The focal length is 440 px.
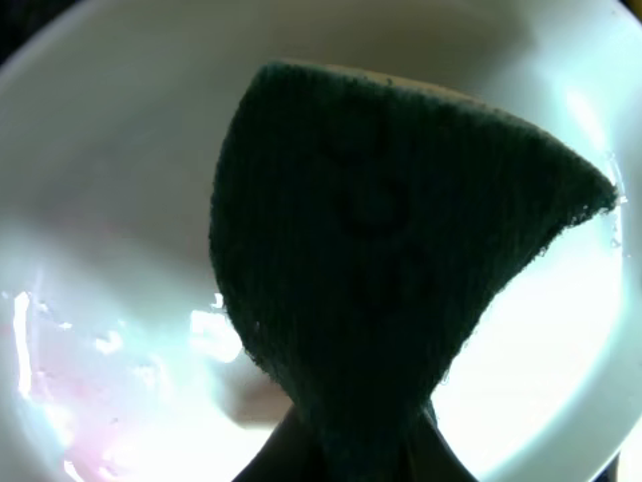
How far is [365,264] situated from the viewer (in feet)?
0.199

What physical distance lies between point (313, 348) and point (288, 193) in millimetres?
22

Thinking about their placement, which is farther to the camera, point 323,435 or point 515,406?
point 515,406

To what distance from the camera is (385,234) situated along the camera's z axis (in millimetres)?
60

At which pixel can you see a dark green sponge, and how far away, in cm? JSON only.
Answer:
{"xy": [380, 241], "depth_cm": 6.0}

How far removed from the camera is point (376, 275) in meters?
0.061

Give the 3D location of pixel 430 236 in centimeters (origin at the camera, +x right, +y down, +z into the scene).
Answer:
(1.5, -0.1, 6.0)

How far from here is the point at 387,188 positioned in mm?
59

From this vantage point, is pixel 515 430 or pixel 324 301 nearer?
pixel 324 301

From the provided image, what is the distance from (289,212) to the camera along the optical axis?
0.062 meters

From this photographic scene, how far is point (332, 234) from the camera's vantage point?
6.1 centimetres

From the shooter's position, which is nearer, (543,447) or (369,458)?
(369,458)

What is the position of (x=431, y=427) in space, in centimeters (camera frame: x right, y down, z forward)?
(1.7, 3.0, 6.7)

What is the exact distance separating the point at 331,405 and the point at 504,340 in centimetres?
7.7

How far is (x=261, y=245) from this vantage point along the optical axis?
0.064 m

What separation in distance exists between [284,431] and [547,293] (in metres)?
0.086

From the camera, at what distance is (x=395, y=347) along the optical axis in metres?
0.062

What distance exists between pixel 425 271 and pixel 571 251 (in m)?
0.075
